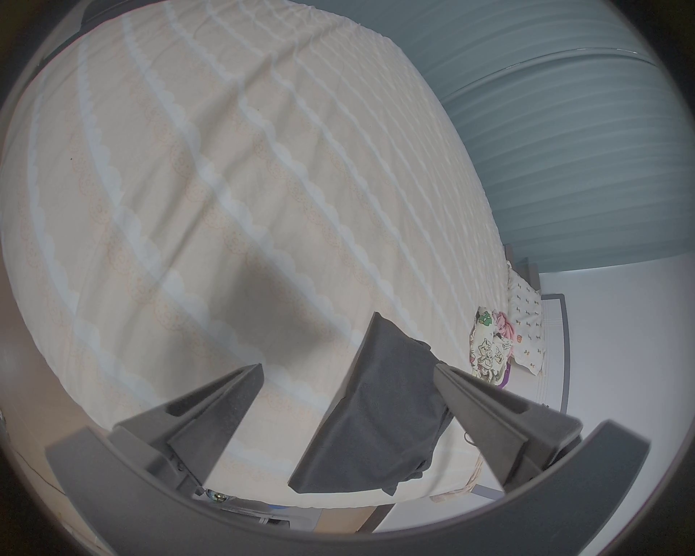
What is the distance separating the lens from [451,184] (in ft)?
1.58

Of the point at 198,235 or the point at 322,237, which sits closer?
the point at 198,235

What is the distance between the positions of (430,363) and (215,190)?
0.35 m

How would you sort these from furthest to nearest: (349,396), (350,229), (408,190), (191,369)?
(408,190), (350,229), (349,396), (191,369)

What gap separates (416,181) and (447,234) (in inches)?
5.73

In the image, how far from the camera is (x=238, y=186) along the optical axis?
0.451ft

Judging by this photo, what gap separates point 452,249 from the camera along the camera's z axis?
40.6 cm

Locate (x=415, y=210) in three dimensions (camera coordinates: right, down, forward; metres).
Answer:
(0.122, -0.121, 0.311)

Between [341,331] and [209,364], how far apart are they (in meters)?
0.12

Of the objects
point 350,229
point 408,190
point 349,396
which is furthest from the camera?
point 408,190

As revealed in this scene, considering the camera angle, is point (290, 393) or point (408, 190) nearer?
point (290, 393)

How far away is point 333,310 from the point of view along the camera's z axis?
0.19 m

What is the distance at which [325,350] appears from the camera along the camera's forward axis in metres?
0.18

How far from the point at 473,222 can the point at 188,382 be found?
79.8 cm

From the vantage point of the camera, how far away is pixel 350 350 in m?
0.20

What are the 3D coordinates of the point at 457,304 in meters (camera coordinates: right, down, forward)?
(0.256, 0.061, 0.396)

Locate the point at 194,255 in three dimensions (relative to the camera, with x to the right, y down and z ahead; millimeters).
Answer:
(-111, -17, 114)

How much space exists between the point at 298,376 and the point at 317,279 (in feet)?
0.30

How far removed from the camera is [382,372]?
20.2 cm

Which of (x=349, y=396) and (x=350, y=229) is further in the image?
(x=350, y=229)

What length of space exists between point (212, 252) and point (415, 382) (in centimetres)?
28.9

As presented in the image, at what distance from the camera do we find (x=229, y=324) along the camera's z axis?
4.98 inches

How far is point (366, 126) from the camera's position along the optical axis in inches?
10.08
